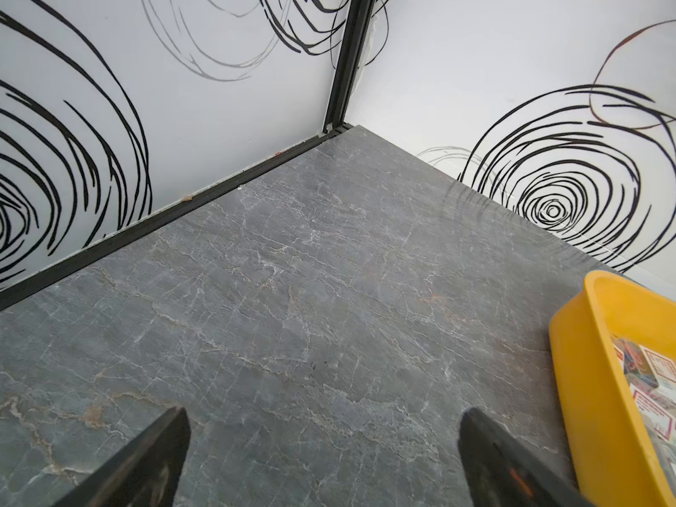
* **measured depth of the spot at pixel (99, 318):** 20.4 centimetres
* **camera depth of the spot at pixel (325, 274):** 29.5 centimetres
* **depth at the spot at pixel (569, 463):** 23.9 centimetres
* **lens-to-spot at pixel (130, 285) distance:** 22.8 centimetres
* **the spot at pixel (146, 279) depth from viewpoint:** 23.5 centimetres
